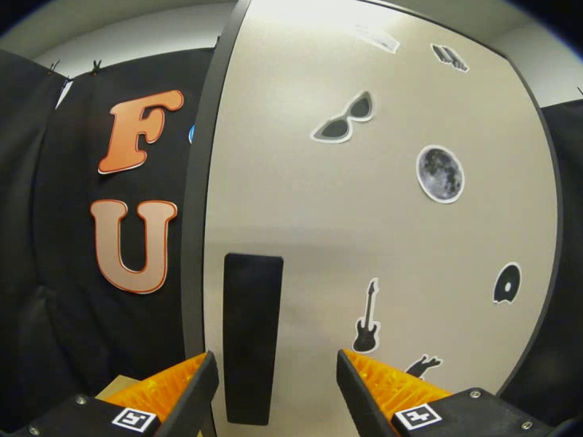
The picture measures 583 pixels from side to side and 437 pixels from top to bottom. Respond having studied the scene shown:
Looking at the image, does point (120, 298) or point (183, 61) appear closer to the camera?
point (120, 298)

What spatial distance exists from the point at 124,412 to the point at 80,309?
2.764ft

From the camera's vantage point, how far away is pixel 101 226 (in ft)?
2.01

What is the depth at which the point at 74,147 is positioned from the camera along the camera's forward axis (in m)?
0.64

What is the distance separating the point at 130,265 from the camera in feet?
1.96

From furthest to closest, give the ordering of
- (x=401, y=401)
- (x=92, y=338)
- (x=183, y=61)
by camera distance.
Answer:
(x=183, y=61) → (x=92, y=338) → (x=401, y=401)

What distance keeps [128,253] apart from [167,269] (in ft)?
0.44

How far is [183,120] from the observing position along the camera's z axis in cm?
66.2

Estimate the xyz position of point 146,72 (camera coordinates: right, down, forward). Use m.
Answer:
(-0.508, -0.639, 0.704)

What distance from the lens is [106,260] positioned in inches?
23.61

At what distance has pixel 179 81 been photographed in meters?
0.70

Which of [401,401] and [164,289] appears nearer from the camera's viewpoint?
[401,401]

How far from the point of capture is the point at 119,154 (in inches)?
25.17

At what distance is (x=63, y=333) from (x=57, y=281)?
0.21 meters

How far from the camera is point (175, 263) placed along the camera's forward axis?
59.6 centimetres

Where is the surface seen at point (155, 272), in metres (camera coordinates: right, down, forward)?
(-0.348, 0.152, 0.593)

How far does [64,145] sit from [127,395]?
1.01 m

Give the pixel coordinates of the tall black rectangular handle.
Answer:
(252, 338)

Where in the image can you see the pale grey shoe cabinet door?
(393,253)
